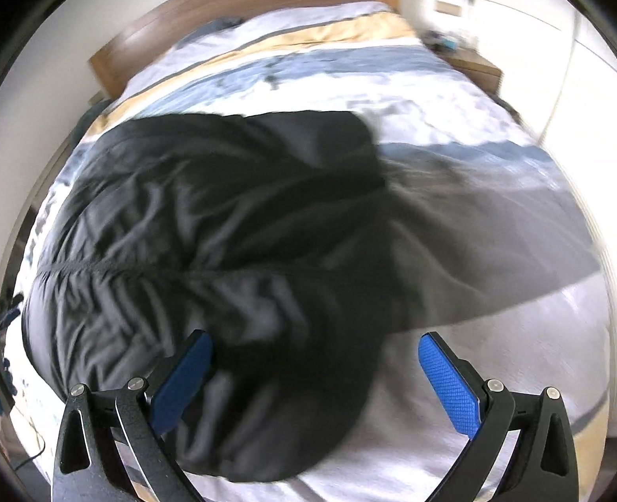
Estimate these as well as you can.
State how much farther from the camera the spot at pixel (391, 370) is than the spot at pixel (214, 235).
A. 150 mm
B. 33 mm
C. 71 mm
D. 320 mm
B.
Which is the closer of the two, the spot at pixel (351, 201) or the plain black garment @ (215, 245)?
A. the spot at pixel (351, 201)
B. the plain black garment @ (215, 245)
B.
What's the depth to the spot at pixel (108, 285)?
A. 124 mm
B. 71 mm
A.
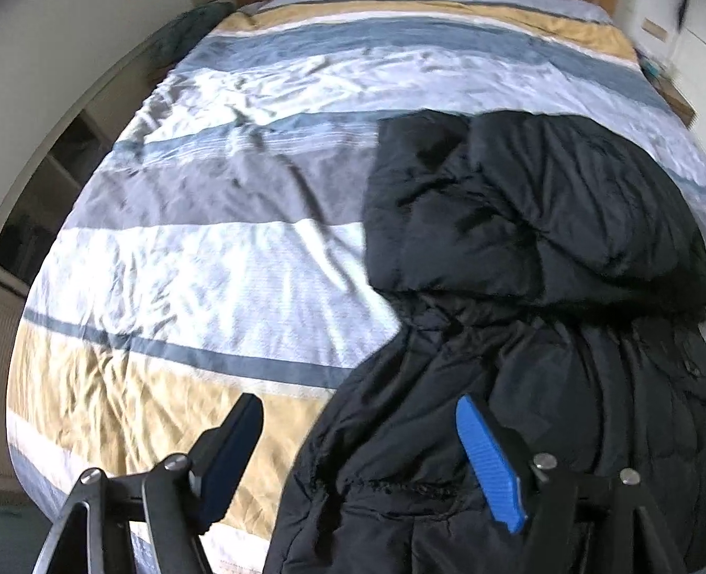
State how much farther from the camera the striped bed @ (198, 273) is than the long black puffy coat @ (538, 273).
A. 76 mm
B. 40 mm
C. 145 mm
C.
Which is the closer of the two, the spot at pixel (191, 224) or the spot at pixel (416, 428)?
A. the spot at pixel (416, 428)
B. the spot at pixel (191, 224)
A.
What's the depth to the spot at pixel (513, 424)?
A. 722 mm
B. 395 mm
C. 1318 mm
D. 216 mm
D.
